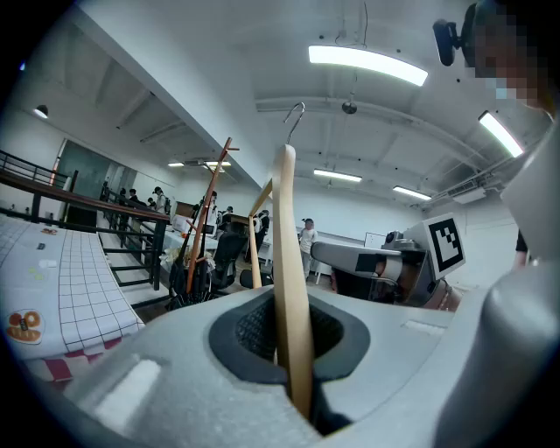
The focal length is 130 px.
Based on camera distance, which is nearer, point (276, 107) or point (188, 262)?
point (188, 262)

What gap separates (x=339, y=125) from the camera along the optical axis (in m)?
2.123

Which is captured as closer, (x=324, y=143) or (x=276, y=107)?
(x=276, y=107)

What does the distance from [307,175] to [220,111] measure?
10.725 ft

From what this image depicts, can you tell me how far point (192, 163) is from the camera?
3.891 m

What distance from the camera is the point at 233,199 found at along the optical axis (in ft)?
16.440

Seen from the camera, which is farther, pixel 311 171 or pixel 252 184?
pixel 311 171

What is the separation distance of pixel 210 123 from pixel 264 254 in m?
3.739

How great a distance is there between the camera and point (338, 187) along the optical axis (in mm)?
4190

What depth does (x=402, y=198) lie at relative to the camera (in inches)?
141.00

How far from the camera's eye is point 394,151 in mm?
2175

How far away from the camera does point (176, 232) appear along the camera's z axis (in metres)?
1.700

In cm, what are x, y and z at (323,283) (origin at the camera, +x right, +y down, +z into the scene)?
(120.7, 178.1, 346.8)

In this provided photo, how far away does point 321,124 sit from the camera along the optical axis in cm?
224.3

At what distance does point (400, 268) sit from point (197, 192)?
22.098 feet

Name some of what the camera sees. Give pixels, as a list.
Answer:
- thin silver wire hook (298,119)

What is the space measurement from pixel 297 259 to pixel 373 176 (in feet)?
14.474

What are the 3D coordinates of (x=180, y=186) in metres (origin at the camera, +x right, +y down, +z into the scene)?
(-5.112, -1.783, 5.678)
